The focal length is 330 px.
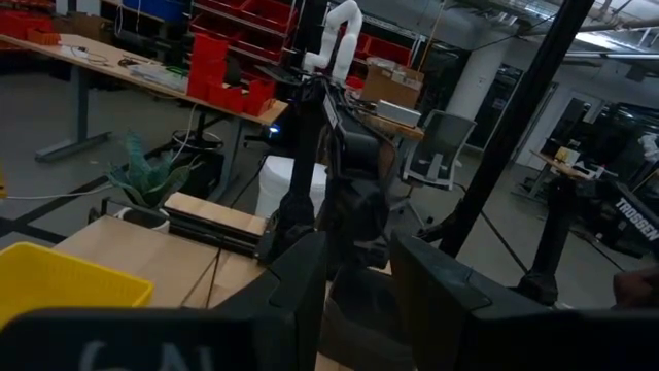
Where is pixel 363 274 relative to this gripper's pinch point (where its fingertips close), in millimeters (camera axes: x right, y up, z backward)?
(57, -159, -581)

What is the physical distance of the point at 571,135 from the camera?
5184mm

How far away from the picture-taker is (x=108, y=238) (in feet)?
1.651

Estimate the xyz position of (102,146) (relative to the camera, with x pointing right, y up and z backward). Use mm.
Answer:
(-1912, 348, -2754)

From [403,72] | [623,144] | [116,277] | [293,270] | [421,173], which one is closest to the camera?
[293,270]

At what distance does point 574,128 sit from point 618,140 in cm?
58.4

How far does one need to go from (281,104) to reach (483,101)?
3.880 metres

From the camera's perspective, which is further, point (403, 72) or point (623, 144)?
point (623, 144)

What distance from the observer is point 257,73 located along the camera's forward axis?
132.65 inches

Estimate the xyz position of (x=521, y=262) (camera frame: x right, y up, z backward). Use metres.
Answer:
(1.897, -0.736, -3.306)

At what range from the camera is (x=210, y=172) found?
8.622 feet

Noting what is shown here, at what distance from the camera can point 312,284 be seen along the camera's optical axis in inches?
3.00

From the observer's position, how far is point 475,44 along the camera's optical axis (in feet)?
17.100

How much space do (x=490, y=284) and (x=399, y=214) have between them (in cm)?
336.0

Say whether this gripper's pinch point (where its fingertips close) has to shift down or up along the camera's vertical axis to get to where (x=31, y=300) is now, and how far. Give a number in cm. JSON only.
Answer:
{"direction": "down", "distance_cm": 10.2}

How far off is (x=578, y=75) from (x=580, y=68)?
10.7 centimetres

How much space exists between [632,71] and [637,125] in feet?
2.685

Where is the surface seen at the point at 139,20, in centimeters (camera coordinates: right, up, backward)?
(-231.0, 202.4, -396.4)

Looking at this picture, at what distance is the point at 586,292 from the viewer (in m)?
3.230

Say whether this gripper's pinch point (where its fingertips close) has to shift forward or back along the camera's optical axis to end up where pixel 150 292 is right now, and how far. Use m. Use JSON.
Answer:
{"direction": "forward", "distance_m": 0.247}

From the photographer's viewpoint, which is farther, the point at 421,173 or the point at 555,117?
the point at 555,117

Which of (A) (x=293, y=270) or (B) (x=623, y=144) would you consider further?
(B) (x=623, y=144)

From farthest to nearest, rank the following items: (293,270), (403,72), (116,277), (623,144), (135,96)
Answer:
1. (623,144)
2. (135,96)
3. (403,72)
4. (116,277)
5. (293,270)

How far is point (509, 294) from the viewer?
6.4 centimetres

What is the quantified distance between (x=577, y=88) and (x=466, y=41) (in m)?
1.900

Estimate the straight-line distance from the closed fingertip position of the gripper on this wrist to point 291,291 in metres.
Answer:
0.047

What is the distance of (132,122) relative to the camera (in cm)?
331.4
